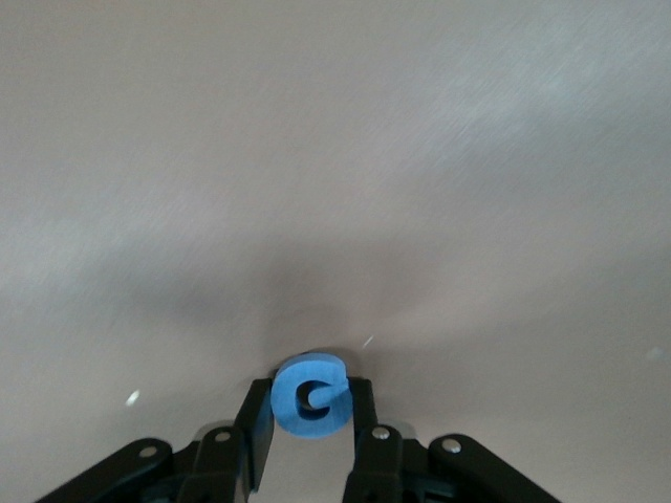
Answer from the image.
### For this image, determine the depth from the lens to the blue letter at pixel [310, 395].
It's 15.3 centimeters away.

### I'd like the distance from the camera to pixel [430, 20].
Estimated at 14.4 centimeters.

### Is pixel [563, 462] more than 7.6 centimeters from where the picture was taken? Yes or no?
Yes.

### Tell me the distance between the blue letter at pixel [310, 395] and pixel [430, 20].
It comes to 14.4 centimeters.

